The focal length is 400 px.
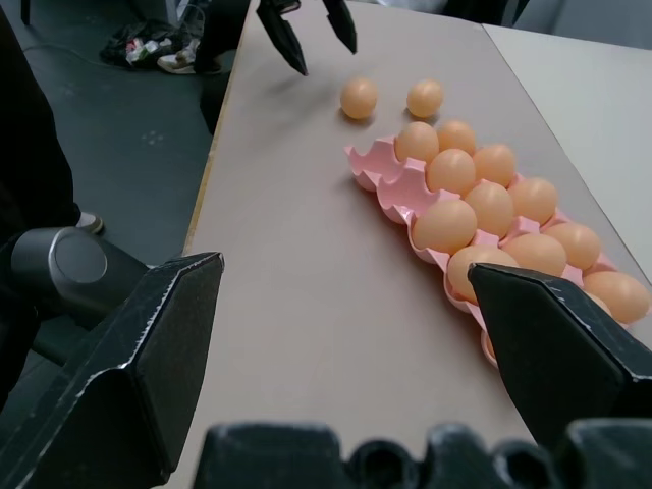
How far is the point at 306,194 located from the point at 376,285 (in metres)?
0.104

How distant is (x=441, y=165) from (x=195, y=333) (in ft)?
0.958

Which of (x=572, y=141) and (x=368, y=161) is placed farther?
(x=572, y=141)

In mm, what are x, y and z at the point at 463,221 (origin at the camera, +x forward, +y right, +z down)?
(282, 99, -14)

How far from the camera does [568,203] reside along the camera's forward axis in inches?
15.43

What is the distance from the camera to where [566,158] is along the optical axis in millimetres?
444

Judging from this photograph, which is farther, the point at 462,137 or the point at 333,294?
the point at 462,137

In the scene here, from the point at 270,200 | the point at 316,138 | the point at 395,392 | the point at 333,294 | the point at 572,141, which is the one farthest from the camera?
the point at 572,141

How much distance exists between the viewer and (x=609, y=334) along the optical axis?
6.3 cm

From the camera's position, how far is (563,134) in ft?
1.568

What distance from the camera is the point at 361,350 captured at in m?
0.256

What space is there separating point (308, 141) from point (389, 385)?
0.808ft

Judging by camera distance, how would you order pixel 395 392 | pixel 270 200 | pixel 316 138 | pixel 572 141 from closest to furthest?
1. pixel 395 392
2. pixel 270 200
3. pixel 316 138
4. pixel 572 141

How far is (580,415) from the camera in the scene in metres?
0.065

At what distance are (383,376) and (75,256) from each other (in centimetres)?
32.6

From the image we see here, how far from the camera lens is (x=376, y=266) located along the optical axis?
0.306 metres

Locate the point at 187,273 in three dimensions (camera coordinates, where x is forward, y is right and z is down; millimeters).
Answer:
(77, -26, 6)

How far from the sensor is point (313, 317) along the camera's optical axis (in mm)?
267

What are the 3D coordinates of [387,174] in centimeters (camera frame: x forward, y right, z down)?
(35.5, 5.8, -5.9)

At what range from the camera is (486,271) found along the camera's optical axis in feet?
0.310

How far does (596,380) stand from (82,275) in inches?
17.00
